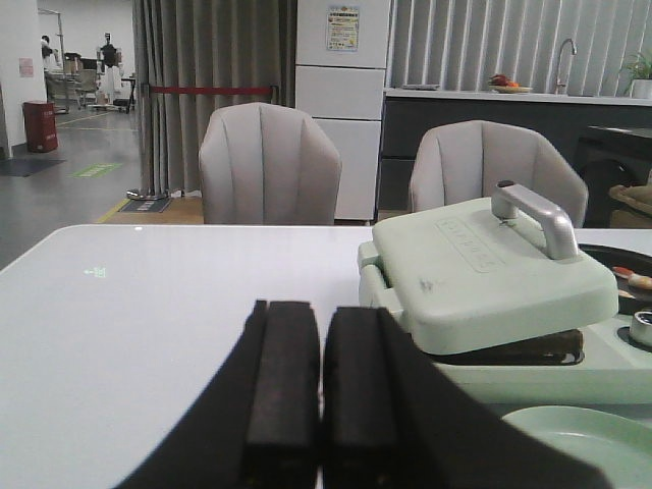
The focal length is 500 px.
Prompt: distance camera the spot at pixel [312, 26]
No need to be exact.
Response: From the viewpoint of this photo, the spot at pixel [312, 26] is 316 centimeters away.

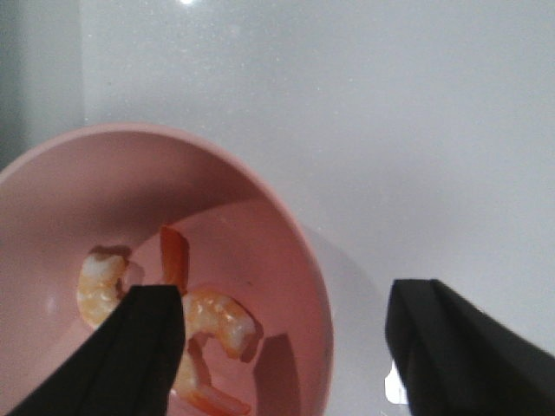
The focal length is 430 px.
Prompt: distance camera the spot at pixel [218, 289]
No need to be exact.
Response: From the viewpoint of this photo, the spot at pixel [218, 289] is 18 centimeters away.

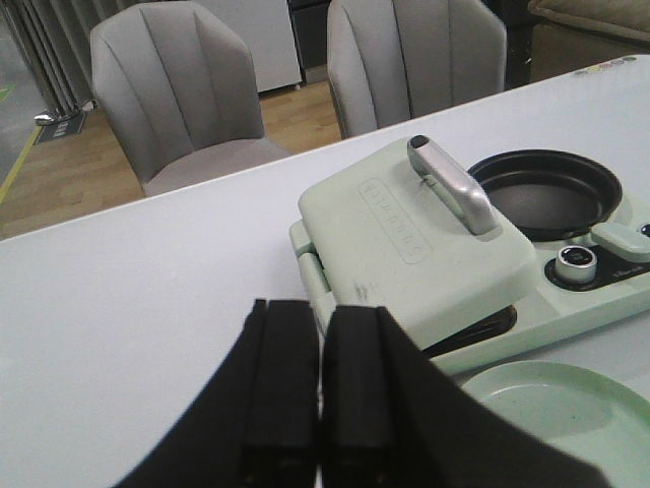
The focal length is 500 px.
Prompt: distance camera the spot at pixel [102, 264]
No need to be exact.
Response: From the viewpoint of this photo, the spot at pixel [102, 264] is 71 centimeters away.

